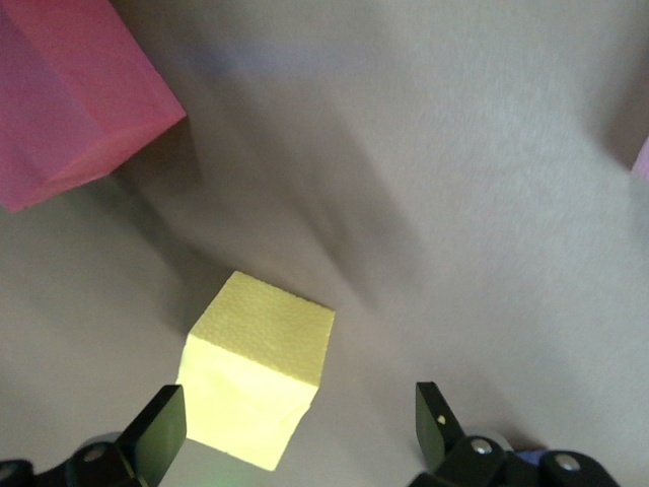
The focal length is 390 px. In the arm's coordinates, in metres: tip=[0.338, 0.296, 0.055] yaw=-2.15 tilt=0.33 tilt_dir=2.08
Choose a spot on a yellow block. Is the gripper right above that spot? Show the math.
Yellow block: pixel (256, 347)
Going straight down, the gripper lands at: (305, 371)
Gap right in the picture ≈ -0.022 m
Gap up in the picture ≈ 0.010 m
Picture right, in the arm's axes = (cos(yaw), sin(yaw)) = (cos(-2.15), sin(-2.15)) = (-0.547, -0.837)
Picture up, in the arm's axes = (-sin(yaw), cos(yaw)) = (0.837, -0.547)
Move = gap right * picture right + gap up * picture up = -0.022 * (-0.547, -0.837) + 0.010 * (0.837, -0.547) = (0.020, 0.013) m
Goal = tip + move = (0.338, 0.296) + (0.020, 0.013) = (0.358, 0.309) m
Length of the move = sqrt(0.020^2 + 0.013^2) = 0.024 m
Lined up (within 0.02 m)? 0.024 >= 0.02, so no
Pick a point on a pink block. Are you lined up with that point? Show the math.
Pink block: pixel (84, 98)
Going straight down, the gripper lands at: (305, 371)
Gap right in the picture ≈ -0.071 m
Gap up in the picture ≈ 0.114 m
Picture right, in the arm's axes = (cos(yaw), sin(yaw)) = (cos(-2.15), sin(-2.15)) = (-0.547, -0.837)
Picture up, in the arm's axes = (-sin(yaw), cos(yaw)) = (0.837, -0.547)
Move = gap right * picture right + gap up * picture up = -0.071 * (-0.547, -0.837) + 0.114 * (0.837, -0.547) = (0.134, -0.003) m
Goal = tip + move = (0.338, 0.296) + (0.134, -0.003) = (0.472, 0.293) m
Length of the move = sqrt(0.134^2 + (-0.003)^2) = 0.134 m
Lined up (within 0.02 m)? 0.134 >= 0.02, so no
